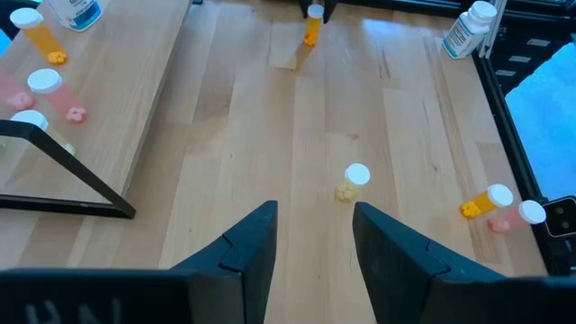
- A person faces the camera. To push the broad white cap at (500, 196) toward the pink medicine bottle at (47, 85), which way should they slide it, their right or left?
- Right.
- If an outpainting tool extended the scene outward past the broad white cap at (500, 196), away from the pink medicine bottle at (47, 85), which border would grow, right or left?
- Right.
